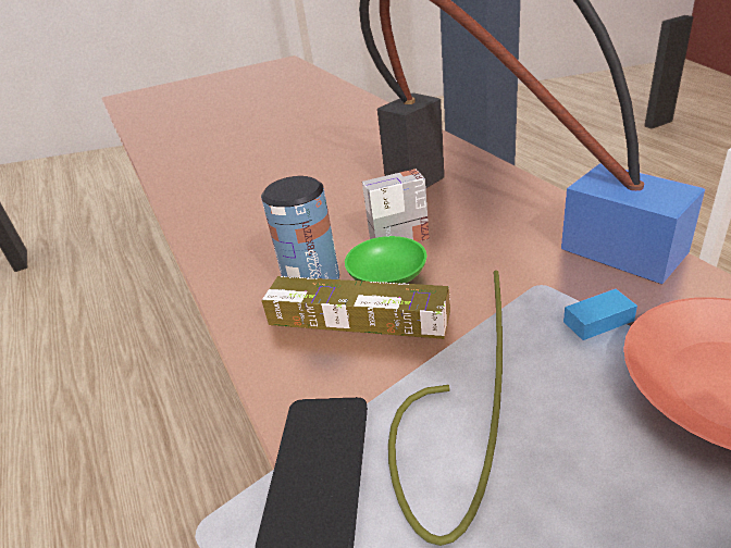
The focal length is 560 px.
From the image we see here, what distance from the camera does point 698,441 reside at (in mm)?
420

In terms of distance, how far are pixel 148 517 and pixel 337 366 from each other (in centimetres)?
104.6

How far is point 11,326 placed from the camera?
80.57 inches

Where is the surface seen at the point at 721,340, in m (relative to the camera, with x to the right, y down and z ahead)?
(0.330, 0.062, 0.496)

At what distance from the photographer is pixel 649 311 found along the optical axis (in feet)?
1.678

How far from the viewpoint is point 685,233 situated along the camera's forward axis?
1.888 feet

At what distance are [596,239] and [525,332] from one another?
15.3cm

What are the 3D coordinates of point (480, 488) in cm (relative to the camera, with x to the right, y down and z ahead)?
(8.5, 15.9, 40.8)

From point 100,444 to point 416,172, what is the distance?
129.2cm

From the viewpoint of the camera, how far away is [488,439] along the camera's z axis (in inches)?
17.48

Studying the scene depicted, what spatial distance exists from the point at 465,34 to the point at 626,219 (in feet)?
3.926

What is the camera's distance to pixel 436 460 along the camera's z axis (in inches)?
17.35

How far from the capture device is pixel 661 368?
47.7 centimetres

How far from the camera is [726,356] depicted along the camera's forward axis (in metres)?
0.481

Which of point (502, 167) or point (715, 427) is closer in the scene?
point (715, 427)

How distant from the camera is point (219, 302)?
0.654 meters

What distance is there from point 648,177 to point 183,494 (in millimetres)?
1254

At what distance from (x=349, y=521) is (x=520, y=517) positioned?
0.122 m

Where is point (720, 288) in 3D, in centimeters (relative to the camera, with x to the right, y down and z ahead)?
(37.3, 1.5, 56.3)
